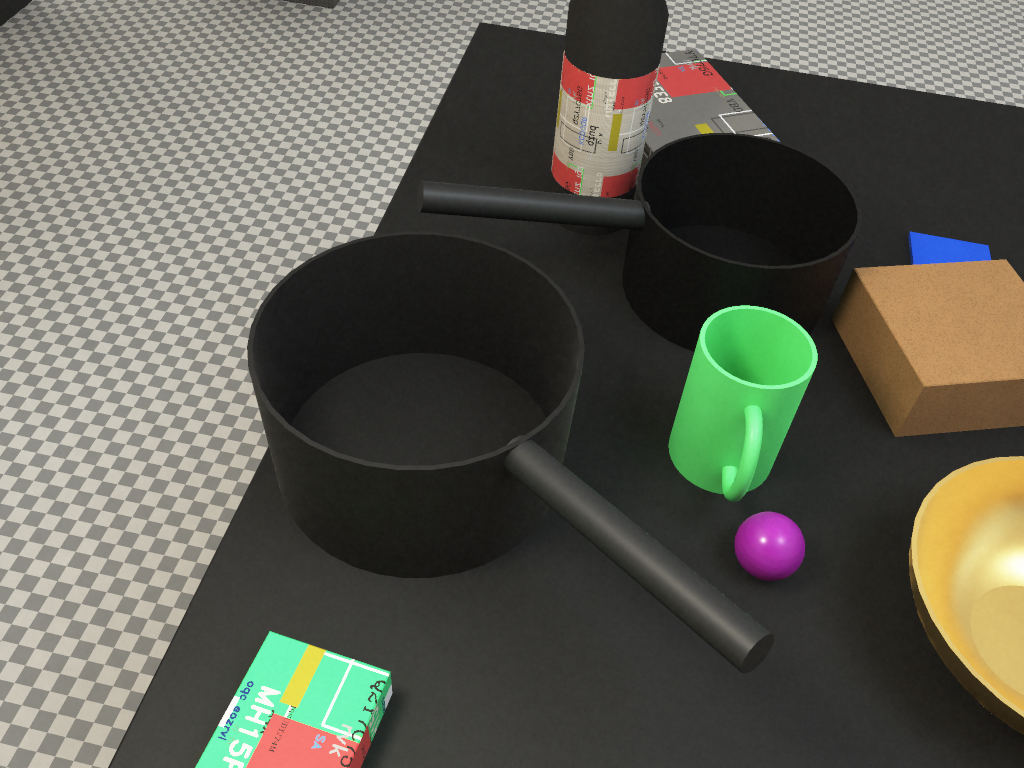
Looking at the box at 938,343 and point 614,234, the camera sits closer to the box at 938,343.
The direct distance between point 614,234 and point 740,154 works out to 124 millimeters.
Along the camera's viewing axis, the pot at 442,393 is 677 millimeters out.
Point 664,553 and the pot at 442,393 sit about 274 millimeters from each other.
Point 889,411 and the ball at 769,546 differ in depth, and the closer of them is the ball at 769,546.
In this photo, of point 740,154 and point 189,735, the one closer to the camera is point 189,735.
The picture puts point 343,726 at a depth of 485 millimeters.
